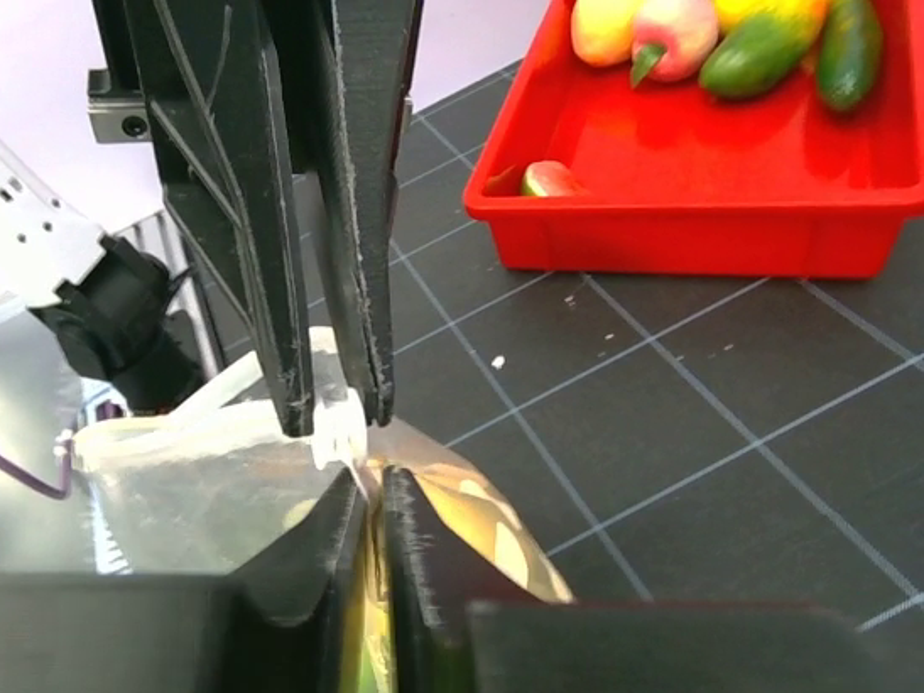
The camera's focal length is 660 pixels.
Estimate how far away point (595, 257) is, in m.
0.497
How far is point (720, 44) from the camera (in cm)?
56.8
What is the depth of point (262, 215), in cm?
11.4
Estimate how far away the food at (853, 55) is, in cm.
50.6
